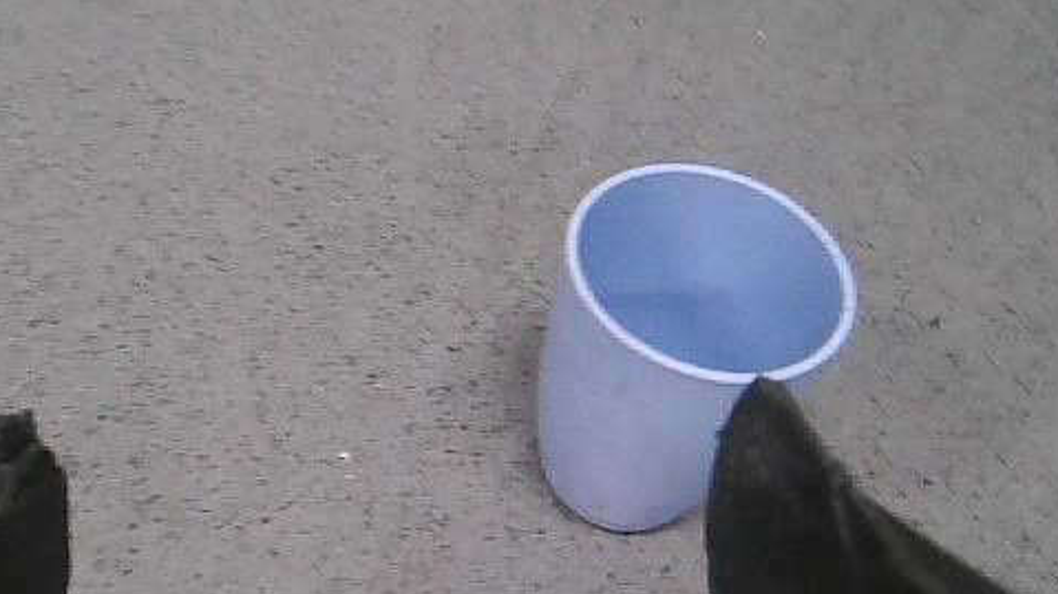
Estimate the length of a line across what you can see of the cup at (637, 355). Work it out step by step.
Physical size ≈ 11.2 cm
Endpoints: (541, 462), (782, 194)
Size in the image = √((782 − 541)² + (462 − 194)²) = 360 px
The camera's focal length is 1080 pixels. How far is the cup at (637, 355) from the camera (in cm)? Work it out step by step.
Depth = focal length × physical size ÷ size in the image = 1080 × 11.2 ÷ 360 = 33.6 cm
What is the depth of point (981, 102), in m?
0.534
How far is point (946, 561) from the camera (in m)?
0.081
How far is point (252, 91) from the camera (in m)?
0.491
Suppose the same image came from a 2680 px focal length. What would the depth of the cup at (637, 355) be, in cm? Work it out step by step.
Depth = focal length × physical size ÷ size in the image = 2680 × 11.2 ÷ 360 = 83.4 cm
